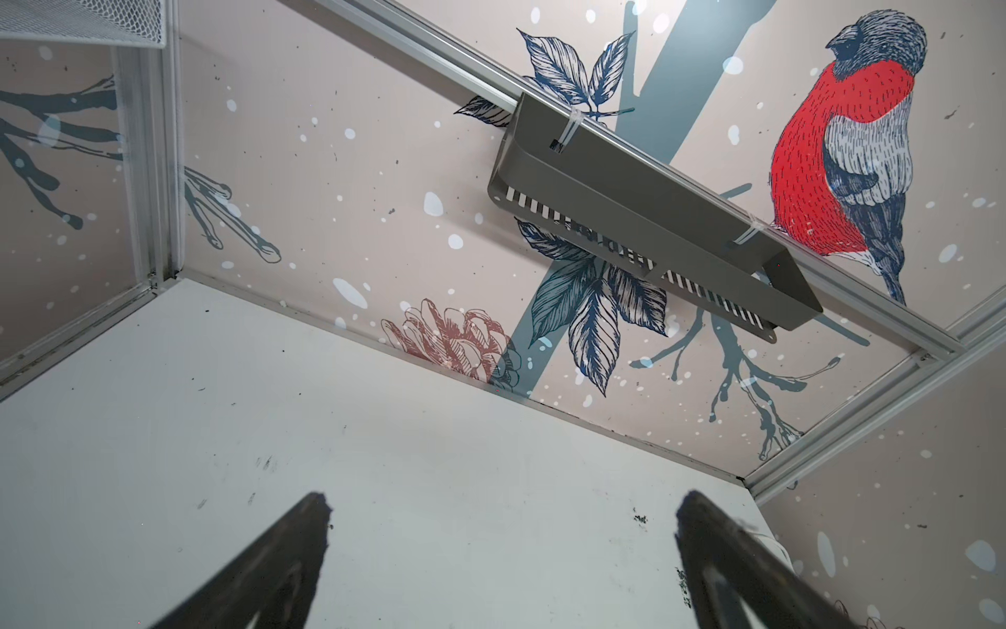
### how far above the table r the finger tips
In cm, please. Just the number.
34.7

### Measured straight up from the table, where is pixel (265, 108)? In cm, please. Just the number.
25.7

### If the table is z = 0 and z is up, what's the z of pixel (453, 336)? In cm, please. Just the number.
4.4

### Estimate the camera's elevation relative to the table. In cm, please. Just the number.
43.3

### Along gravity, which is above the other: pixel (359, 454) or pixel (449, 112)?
pixel (449, 112)

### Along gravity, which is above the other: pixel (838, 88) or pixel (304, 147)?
pixel (838, 88)

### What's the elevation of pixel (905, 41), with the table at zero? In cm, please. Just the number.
64.5

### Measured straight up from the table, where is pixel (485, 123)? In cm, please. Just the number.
36.0

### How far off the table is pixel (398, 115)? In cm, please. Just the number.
32.1

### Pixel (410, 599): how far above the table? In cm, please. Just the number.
0.0

